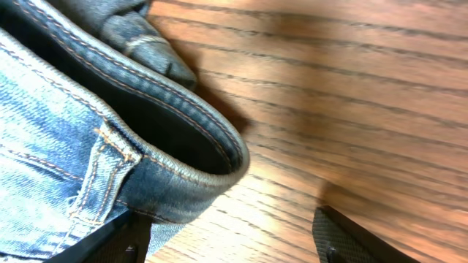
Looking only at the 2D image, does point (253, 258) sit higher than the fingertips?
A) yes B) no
B

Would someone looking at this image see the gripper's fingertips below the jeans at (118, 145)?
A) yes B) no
A

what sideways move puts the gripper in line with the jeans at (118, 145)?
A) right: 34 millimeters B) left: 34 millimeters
B

